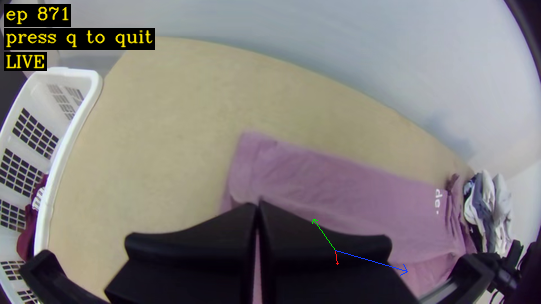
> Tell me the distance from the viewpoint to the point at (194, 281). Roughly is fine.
35 millimeters
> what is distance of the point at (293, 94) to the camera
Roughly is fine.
291 millimeters
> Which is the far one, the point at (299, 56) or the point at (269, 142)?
The point at (299, 56)
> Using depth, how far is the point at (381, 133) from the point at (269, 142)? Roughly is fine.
226 millimeters
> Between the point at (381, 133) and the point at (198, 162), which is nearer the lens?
The point at (198, 162)
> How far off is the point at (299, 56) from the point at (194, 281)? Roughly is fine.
367 millimeters
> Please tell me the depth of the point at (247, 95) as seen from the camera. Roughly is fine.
272 millimeters
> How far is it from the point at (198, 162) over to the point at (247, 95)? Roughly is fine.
120 millimeters
